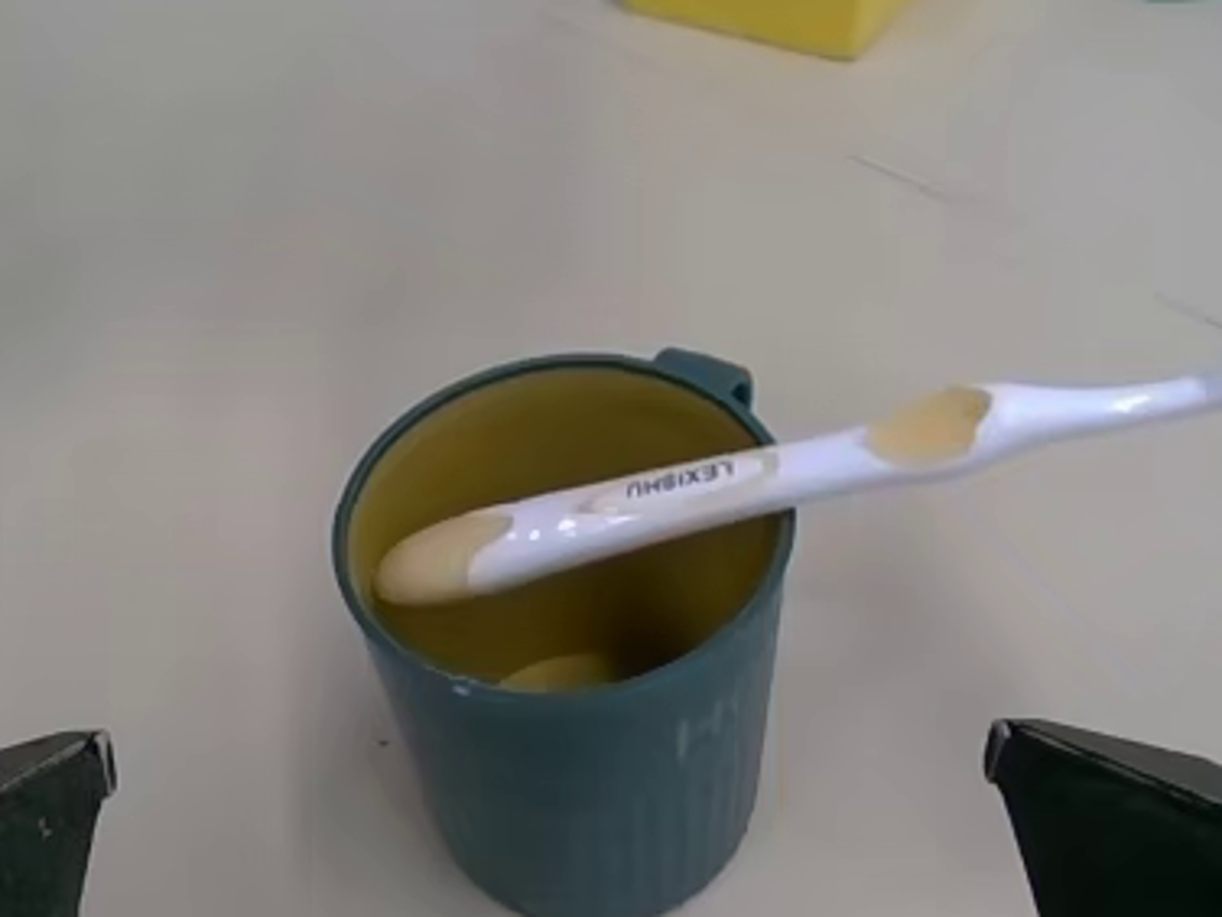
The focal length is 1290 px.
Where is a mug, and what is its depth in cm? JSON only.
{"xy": [580, 713], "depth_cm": 20.5}
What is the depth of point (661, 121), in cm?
44.3
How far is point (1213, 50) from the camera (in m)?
0.433
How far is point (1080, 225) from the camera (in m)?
0.384
